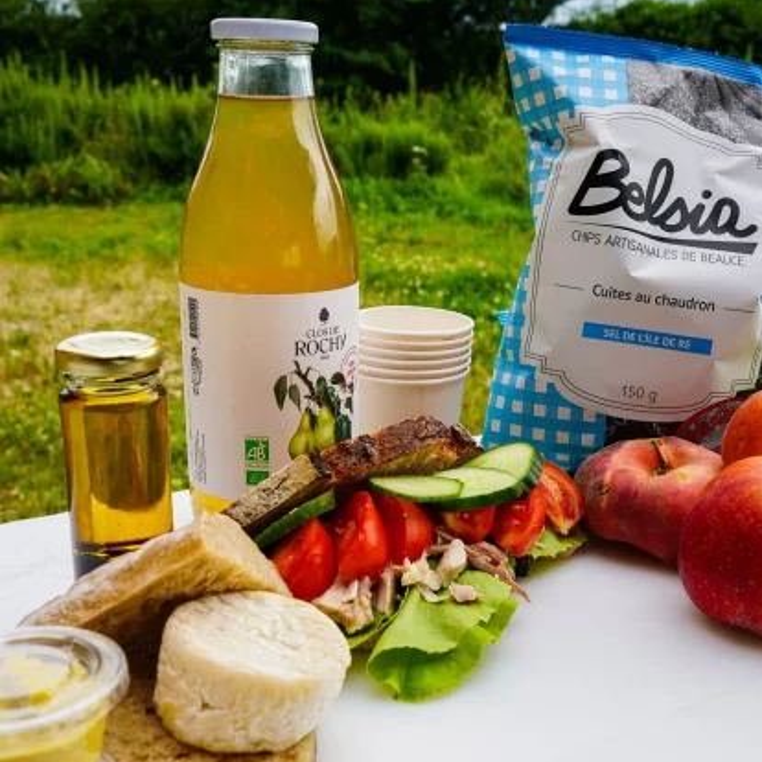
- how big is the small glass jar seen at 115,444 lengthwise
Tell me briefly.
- Looks like 0.104 meters.
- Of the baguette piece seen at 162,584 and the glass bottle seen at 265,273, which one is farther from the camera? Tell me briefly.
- The glass bottle, by depth.
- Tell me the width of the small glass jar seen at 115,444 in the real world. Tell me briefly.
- About 0.048 meters across.
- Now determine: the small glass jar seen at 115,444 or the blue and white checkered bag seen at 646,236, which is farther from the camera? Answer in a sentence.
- The blue and white checkered bag is the farther one.
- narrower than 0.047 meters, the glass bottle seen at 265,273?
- No.
